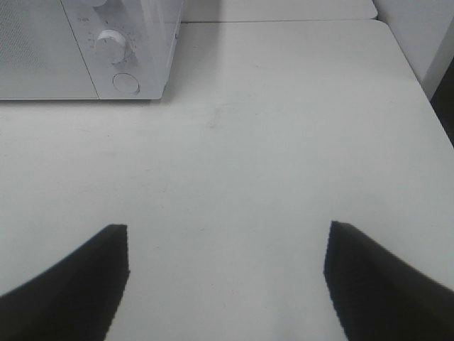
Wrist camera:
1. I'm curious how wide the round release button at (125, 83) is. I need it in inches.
1.4
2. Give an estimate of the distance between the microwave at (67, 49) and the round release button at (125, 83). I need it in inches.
3.2
